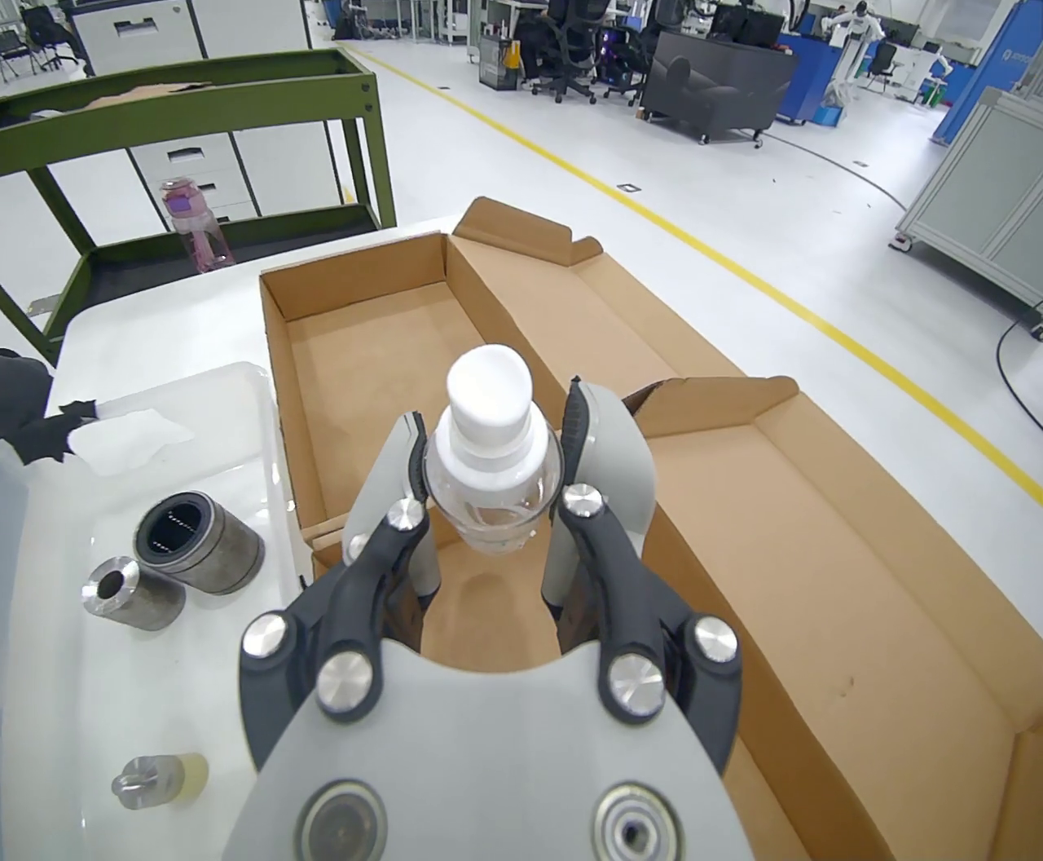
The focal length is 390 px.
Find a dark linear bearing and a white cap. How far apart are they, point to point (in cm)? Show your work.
Dark linear bearing: at (200, 542), depth ≈ 23.4 cm
White cap: at (489, 456), depth ≈ 8.7 cm
Gap across the image ≈ 20.1 cm
Depth gap = 23.4 - 8.7 = 14.7 cm
Distance = √(gap across the image² + depth gap²) = √(20.1² + 14.7²) = 24.9 cm
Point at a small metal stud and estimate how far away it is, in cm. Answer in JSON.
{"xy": [150, 779], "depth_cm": 18.0}
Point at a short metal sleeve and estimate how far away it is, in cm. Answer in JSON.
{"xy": [134, 592], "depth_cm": 23.4}
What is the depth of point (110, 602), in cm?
22.8
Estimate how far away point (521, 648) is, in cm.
26.4
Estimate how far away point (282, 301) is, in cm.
43.9
